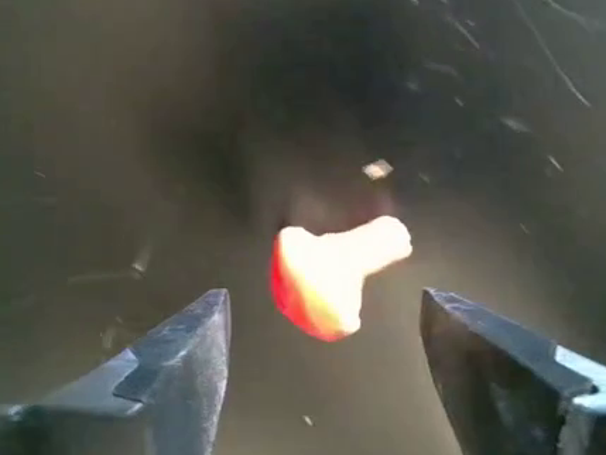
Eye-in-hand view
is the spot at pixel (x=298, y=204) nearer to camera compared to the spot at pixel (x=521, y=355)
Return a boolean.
False
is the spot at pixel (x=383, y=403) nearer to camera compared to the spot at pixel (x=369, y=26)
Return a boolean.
False
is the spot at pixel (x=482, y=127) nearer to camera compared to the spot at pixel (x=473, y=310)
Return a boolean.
False
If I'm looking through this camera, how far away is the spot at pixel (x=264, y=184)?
0.131 metres.
